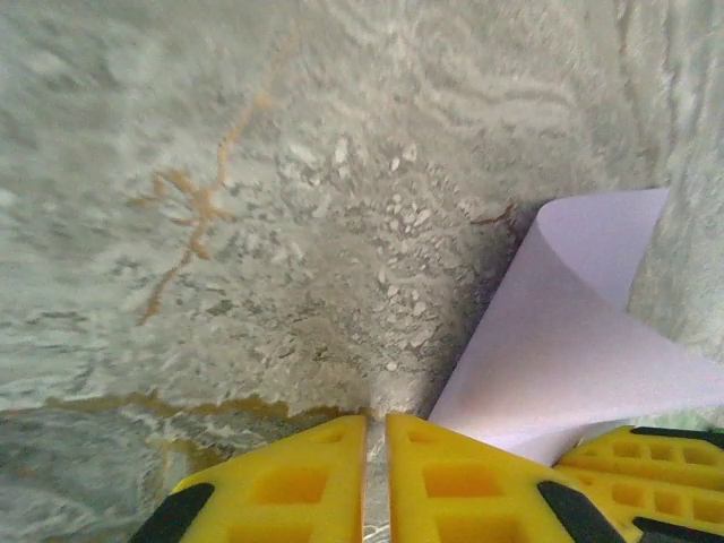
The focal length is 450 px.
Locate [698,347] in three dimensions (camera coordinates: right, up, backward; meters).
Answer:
(0.187, -0.043, -0.248)

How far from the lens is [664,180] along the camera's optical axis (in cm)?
13.9

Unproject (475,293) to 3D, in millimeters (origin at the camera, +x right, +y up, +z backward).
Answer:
(25, -5, -101)

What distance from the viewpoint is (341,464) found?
68 millimetres

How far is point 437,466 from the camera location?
0.07m

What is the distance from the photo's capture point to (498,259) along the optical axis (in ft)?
0.33

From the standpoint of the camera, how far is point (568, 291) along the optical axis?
0.08 m

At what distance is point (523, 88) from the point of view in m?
0.09

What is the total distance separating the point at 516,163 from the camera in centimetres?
9.2

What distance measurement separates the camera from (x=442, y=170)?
0.264 ft

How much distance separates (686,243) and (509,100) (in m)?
0.13

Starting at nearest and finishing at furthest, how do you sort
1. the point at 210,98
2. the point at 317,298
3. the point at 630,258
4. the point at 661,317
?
the point at 210,98, the point at 317,298, the point at 630,258, the point at 661,317

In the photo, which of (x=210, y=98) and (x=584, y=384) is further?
(x=584, y=384)

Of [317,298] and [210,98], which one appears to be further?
[317,298]

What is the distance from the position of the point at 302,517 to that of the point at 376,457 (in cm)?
4.8

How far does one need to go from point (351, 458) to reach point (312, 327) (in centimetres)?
2.2

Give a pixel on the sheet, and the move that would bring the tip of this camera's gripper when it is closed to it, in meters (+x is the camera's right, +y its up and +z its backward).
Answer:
(577,328), offset (0.037, 0.025, 0.012)

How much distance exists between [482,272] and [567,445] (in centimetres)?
11.9
